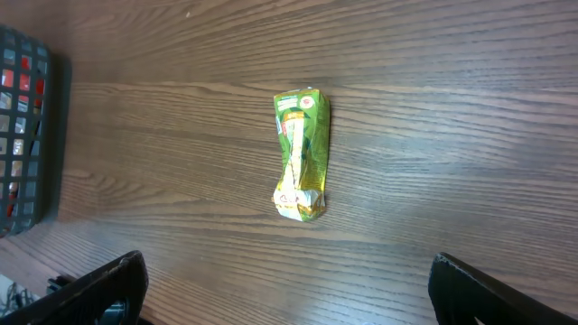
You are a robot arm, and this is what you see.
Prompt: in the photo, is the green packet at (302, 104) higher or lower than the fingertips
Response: higher

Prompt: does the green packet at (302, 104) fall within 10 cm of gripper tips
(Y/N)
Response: N

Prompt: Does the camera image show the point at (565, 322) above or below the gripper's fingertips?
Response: below

